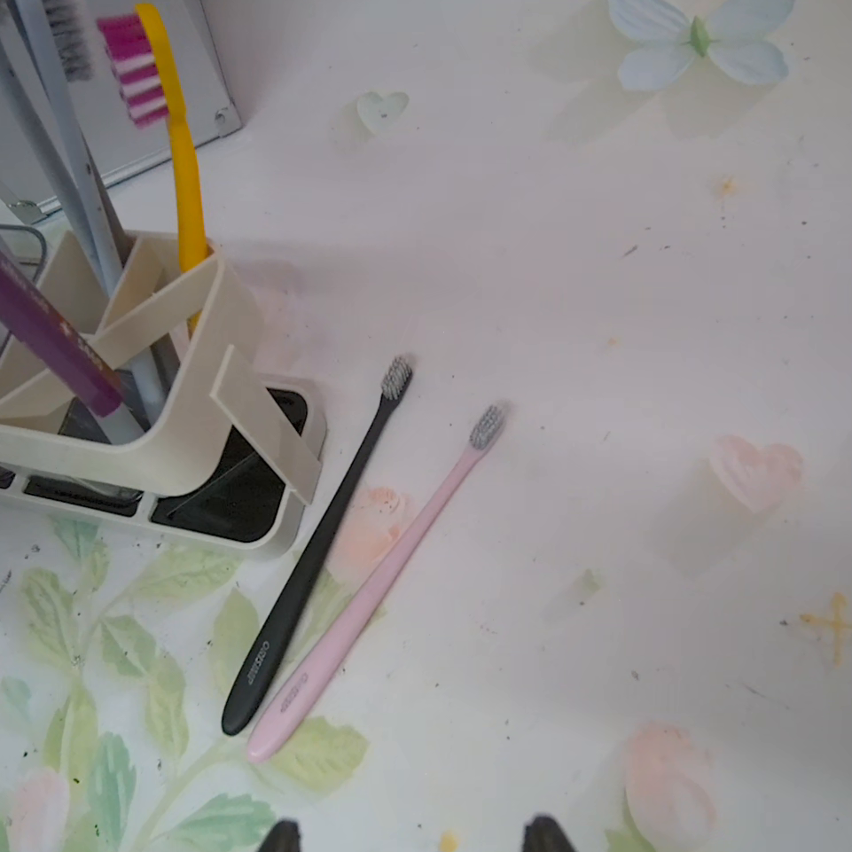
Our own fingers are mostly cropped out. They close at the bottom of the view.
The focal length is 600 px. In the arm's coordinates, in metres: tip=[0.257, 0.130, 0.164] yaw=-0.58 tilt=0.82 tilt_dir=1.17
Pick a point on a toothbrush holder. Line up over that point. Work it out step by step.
Toothbrush holder: pixel (219, 316)
Where the gripper would land: (487, 775)
Offset right in the image ≈ -0.079 m
Offset up in the image ≈ 0.141 m
Image right, in the arm's axes = (cos(yaw), sin(yaw)) = (cos(-0.58), sin(-0.58)) = (0.836, -0.548)
Image up, in the arm's axes = (-sin(yaw), cos(yaw)) = (0.548, 0.836)
Move = offset right * image right + offset up * image up = -0.079 * (0.836, -0.548) + 0.141 * (0.548, 0.836) = (0.011, 0.161) m
Goal = tip + move = (0.257, 0.130) + (0.011, 0.161) = (0.268, 0.291) m
Length of the move = sqrt(0.011^2 + 0.161^2) = 0.161 m
Already lined up (within 0.02 m)? 0.161 >= 0.02, so no
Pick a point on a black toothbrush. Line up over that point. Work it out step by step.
Black toothbrush: pixel (312, 565)
Where the gripper would land: (487, 775)
Offset right in the image ≈ -0.079 m
Offset up in the image ≈ 0.084 m
Image right, in the arm's axes = (cos(yaw), sin(yaw)) = (cos(-0.58), sin(-0.58)) = (0.836, -0.548)
Image up, in the arm's axes = (-sin(yaw), cos(yaw)) = (0.548, 0.836)
Move = offset right * image right + offset up * image up = -0.079 * (0.836, -0.548) + 0.084 * (0.548, 0.836) = (-0.020, 0.114) m
Goal = tip + move = (0.257, 0.130) + (-0.020, 0.114) = (0.237, 0.244) m
Length of the move = sqrt((-0.020)^2 + 0.114^2) = 0.116 m
Already lined up (within 0.02 m)? 0.116 >= 0.02, so no
